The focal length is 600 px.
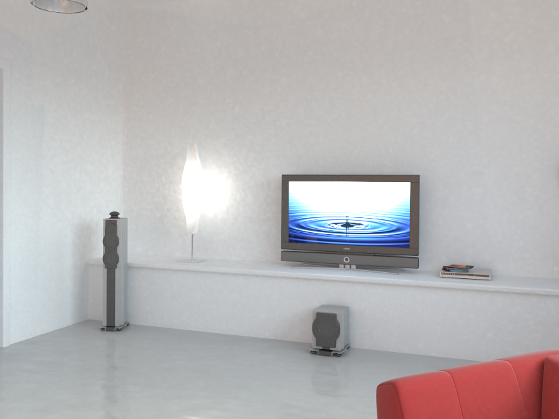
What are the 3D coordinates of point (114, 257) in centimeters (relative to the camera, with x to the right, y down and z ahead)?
(-163, 47, 595)

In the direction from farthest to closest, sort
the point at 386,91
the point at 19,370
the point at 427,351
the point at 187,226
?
the point at 187,226
the point at 386,91
the point at 427,351
the point at 19,370

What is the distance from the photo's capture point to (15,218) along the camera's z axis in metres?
5.50

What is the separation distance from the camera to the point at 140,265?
6176mm

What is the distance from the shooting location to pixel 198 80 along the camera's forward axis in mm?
6591

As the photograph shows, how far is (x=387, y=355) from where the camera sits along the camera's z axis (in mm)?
5211

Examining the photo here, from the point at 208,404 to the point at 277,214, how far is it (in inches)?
103

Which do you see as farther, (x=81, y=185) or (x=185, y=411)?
(x=81, y=185)

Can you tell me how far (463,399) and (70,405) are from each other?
2679 millimetres

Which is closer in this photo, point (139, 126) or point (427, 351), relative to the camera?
point (427, 351)

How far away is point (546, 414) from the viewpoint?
2.49 meters

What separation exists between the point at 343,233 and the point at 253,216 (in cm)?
110

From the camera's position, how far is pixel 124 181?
6983 mm

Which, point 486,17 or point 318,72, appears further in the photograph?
point 318,72

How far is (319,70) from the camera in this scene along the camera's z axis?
240 inches

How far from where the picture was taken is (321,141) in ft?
20.1

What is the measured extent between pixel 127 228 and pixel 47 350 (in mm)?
1426

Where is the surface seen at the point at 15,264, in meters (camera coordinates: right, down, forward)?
(-2.41, 0.50, 5.52)

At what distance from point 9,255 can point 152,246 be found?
175 cm

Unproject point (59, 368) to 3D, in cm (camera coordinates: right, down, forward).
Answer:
(-174, 126, 480)

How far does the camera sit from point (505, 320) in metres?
4.99

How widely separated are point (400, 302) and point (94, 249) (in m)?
3.34

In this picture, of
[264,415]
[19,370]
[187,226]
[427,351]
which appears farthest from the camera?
[187,226]
